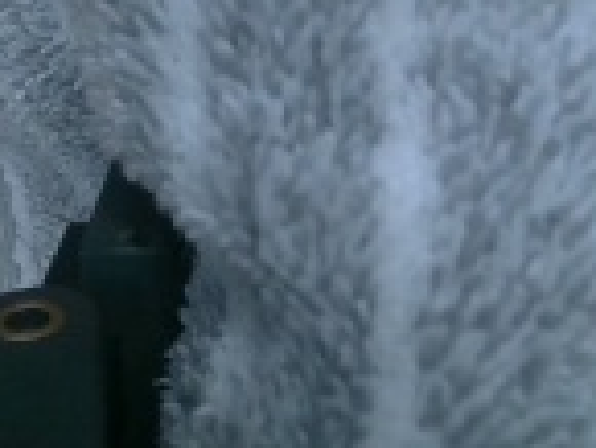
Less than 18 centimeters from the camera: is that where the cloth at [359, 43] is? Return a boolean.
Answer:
True
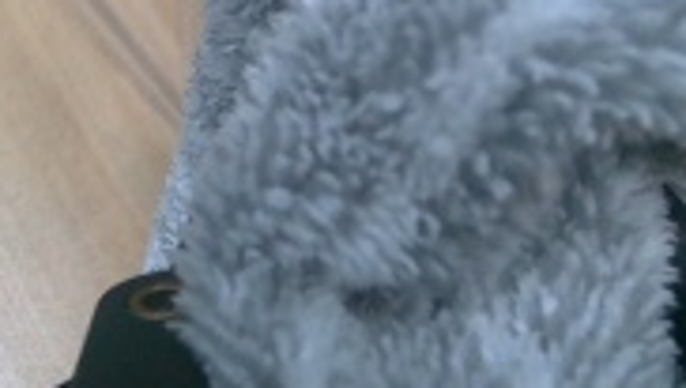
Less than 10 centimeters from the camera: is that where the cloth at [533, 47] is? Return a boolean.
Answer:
True
